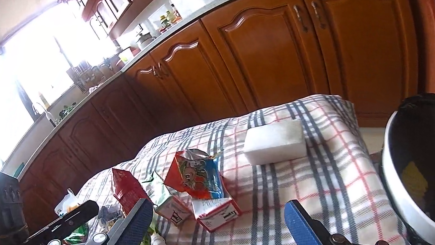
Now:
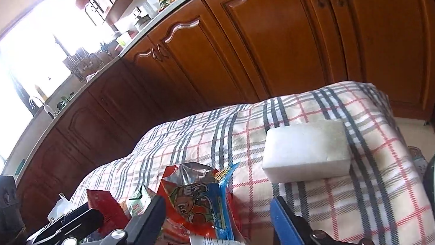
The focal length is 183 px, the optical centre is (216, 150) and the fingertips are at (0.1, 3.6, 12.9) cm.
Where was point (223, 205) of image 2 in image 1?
[216, 174]
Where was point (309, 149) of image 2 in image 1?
[275, 138]
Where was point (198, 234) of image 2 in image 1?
[198, 198]
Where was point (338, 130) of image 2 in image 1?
[296, 125]
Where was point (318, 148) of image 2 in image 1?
[281, 137]
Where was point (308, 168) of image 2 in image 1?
[275, 151]
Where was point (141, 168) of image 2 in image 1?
[148, 165]
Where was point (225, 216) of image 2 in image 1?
[218, 182]
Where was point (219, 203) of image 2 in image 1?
[213, 173]
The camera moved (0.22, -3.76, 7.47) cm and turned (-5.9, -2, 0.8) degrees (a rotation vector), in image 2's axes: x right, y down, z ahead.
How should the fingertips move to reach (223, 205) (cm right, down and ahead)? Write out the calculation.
In image 1: (216, 174)
Lens distortion: small
Without the rotation = (216, 174) rotated by (5.9, 2, -0.8) degrees = (223, 155)
Shift in y = 155 - 205 = -50 px
Pixels from centre = 155 - 150 = 5 px
Depth = (focal length × move down - pixels from centre × move ahead) / shift = (183 × (-3.76) - 5 × 7.47) / (-50) = (-688.08 - 37.35) / (-50) = -725.43 / (-50) = 14.5 cm
Right of the camera = (x - centre x) × depth / focal length = (223 - 216) × 14.5 / 183 = 0.6 cm
Down from the camera = (y - centre y) × depth / focal length = (205 - 150) × 14.5 / 183 = 4.4 cm
From the fingertips = (right, down, depth) - fingertips = (0.6, 4.4, 14.5) - (0.1, 3.6, 12.9) = (0.5, 0.8, 1.6) cm
Would closing now pinch that exact spot? maybe
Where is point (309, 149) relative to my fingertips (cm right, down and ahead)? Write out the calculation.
In image 1: (275, 138)
Lens distortion: large, but it has little effect on this depth
Without the rotation = (275, 138) rotated by (5.9, 2, -0.8) degrees = (283, 118)
Shift in y = 118 - 149 = -31 px
Pixels from centre = 118 - 150 = -32 px
Depth = (focal length × move down - pixels from centre × move ahead) / shift = (183 × (-3.76) - (-32) × 7.47) / (-31) = (-688.08 - (-239.04)) / (-31) = -449.04 / (-31) = 14.5 cm
Right of the camera ≈ 8.1 cm
Down from the camera ≈ -0.1 cm
From the fingertips = (right, down, depth) - fingertips = (8.1, -0.1, 14.5) - (0.1, 3.6, 12.9) = (8.0, -3.7, 1.6) cm
Would closing now pinch that exact spot? no
